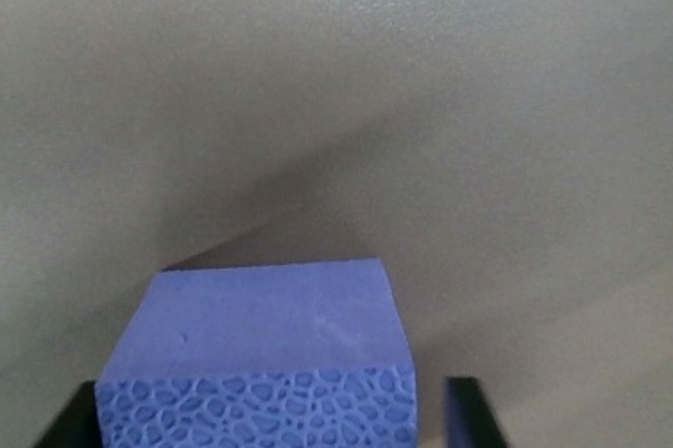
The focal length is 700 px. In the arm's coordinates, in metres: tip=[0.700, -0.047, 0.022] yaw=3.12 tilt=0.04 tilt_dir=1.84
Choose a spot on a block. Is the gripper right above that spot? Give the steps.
Block: at (260, 425)
Where the gripper would land: (280, 402)
Error right in the picture ≈ -0.002 m
Error up in the picture ≈ 0.014 m, ignoring height (the point only appears below the landing spot because of the viewpoint)
Picture right, in the arm's axes = (cos(yaw), sin(yaw)) = (cos(3.12), sin(3.12)) = (-1.000, 0.022)
Picture up, in the arm's axes = (-sin(yaw), cos(yaw)) = (-0.022, -1.000)
Move = error right × picture right + error up × picture up = -0.002 × (-1.000, 0.022) + 0.014 × (-0.022, -1.000) = (0.002, -0.014) m
Target = tip + move = (0.700, -0.047) + (0.002, -0.014) = (0.702, -0.061) m
Distance to move = √(0.002² + (-0.014)²) = 0.014 m
Lined up (within 0.02 m)? 0.014 < 0.02, so yes
